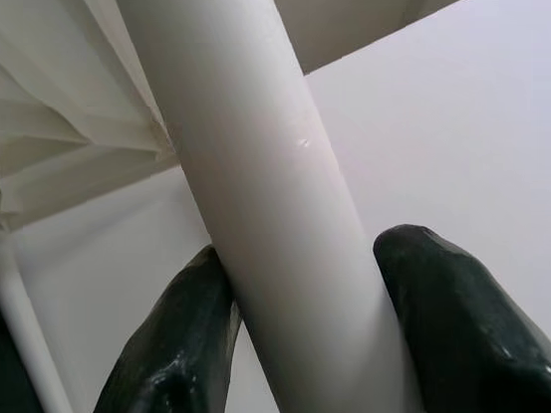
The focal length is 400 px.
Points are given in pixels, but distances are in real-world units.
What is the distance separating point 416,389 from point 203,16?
7.7 centimetres

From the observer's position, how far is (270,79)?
0.249 feet

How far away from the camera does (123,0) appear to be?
80mm

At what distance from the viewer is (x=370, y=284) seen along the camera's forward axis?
73 millimetres

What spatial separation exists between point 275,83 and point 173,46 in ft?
0.066

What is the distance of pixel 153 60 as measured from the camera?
0.079 meters

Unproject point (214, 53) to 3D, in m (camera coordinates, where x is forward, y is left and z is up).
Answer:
(0.074, 0.011, 0.028)

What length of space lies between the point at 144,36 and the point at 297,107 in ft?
0.107

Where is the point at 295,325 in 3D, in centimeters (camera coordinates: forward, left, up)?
(7.2, -0.4, -2.1)

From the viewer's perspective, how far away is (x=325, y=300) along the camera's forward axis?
0.071 meters

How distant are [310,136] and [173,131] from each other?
2.7 cm

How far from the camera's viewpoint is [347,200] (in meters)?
0.081

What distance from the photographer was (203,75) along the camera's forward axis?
0.074 m

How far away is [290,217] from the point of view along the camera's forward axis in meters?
0.073

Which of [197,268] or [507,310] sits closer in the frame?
[507,310]

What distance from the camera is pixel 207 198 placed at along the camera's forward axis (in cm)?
7.8

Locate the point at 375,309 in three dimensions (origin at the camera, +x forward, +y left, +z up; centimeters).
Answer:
(7.1, -1.8, -1.8)

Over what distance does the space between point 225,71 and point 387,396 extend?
65 mm
